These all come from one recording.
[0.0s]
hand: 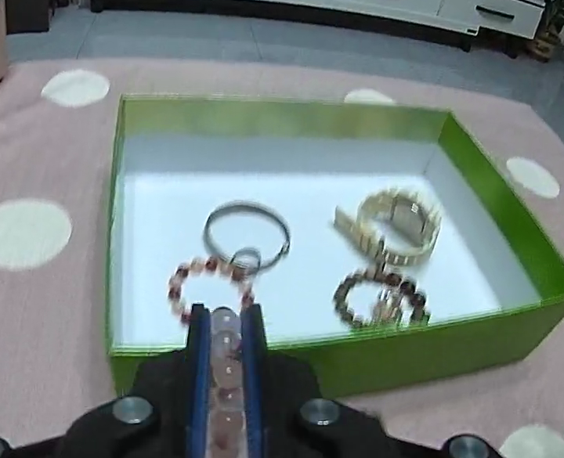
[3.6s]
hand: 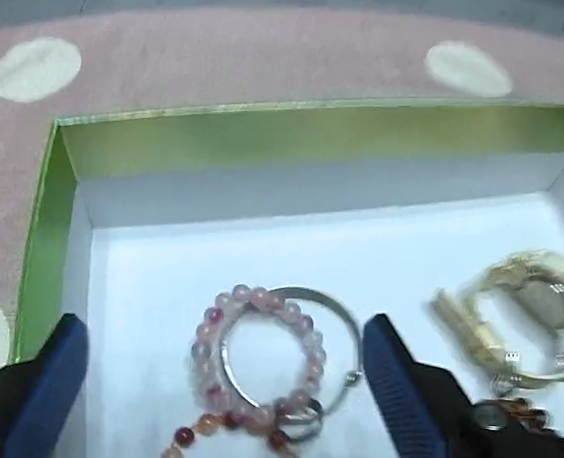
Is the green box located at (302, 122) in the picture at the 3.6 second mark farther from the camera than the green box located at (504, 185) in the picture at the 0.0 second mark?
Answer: No.
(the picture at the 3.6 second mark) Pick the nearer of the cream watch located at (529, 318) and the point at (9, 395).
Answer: point at (9, 395)
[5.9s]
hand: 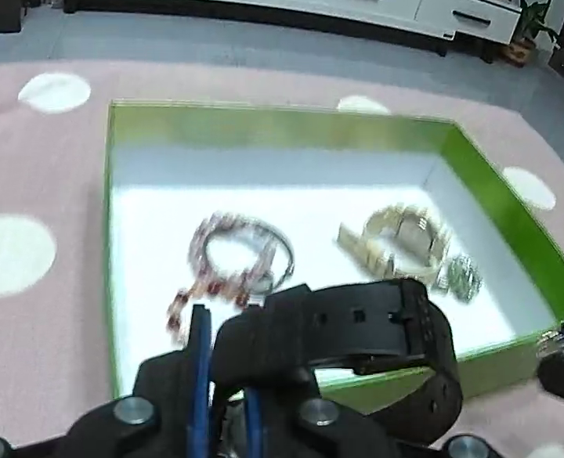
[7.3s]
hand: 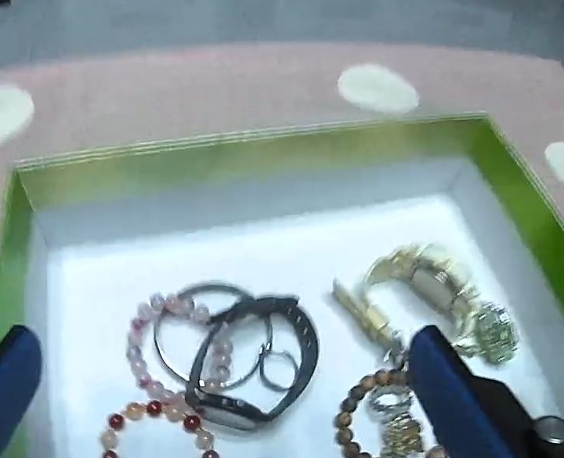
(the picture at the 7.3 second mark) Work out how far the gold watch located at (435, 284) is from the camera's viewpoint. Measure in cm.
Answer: 25.6
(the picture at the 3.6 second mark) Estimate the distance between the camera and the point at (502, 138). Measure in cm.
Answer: 22.1
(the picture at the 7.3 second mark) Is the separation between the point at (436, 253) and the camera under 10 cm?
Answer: No.
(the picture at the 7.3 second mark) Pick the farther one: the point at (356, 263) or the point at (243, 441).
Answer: point at (356, 263)
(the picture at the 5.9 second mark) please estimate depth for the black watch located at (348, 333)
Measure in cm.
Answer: 8.7
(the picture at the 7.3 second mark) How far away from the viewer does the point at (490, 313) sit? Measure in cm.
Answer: 26.0
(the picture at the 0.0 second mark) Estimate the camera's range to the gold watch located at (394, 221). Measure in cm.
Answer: 37.3
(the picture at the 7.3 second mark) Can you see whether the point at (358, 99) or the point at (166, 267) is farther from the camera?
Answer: point at (358, 99)
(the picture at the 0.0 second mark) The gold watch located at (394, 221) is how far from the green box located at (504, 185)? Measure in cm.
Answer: 9.2
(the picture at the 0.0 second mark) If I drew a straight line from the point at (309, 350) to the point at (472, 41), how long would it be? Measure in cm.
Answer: 222.1
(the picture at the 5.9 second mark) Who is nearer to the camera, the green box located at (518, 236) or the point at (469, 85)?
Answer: green box located at (518, 236)
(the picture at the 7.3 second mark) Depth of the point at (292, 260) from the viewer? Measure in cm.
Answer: 28.2
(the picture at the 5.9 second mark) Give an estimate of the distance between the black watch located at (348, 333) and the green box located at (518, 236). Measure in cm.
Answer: 28.1
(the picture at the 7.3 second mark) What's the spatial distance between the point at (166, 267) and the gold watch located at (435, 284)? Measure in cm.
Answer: 15.1
